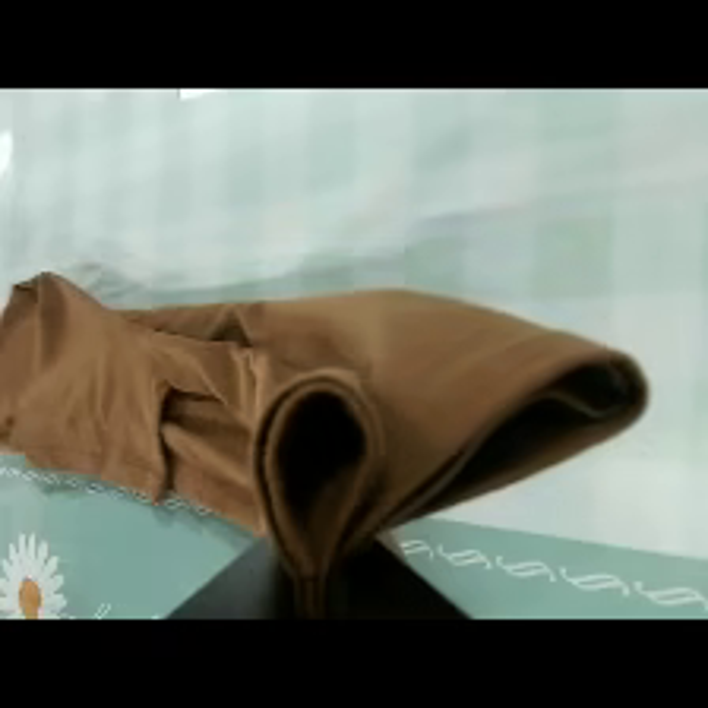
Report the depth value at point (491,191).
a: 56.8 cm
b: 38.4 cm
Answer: b
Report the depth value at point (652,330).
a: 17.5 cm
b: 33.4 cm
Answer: b
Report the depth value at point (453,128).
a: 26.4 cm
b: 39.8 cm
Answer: b
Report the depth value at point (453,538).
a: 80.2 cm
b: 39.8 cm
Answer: b
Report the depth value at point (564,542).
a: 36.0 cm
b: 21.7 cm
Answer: a
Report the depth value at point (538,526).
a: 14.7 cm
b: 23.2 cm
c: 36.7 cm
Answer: c
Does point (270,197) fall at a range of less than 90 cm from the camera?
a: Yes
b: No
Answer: a
